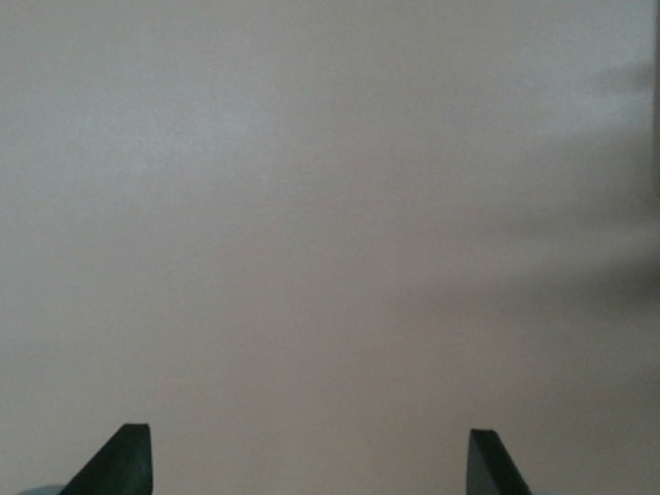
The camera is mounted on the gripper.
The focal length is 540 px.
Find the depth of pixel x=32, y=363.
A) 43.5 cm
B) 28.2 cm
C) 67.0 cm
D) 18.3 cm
C
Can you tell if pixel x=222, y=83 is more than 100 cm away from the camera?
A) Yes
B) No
B
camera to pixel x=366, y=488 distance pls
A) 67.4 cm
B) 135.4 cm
A
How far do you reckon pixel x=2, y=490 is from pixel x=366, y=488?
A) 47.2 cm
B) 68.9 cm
A
